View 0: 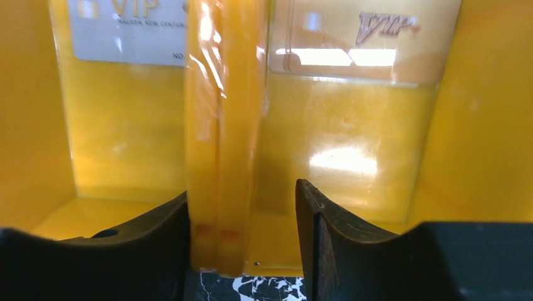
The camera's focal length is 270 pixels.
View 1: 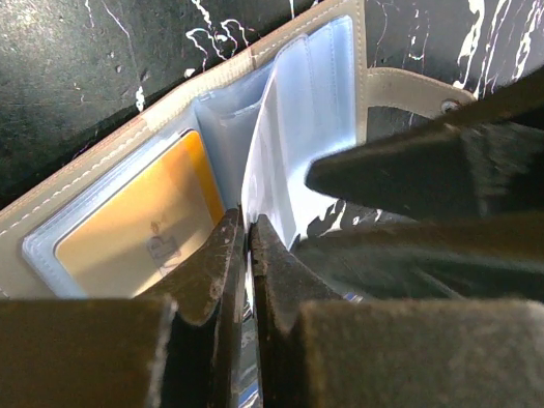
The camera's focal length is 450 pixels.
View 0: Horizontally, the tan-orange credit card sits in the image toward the right.
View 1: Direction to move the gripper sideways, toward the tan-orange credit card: left.
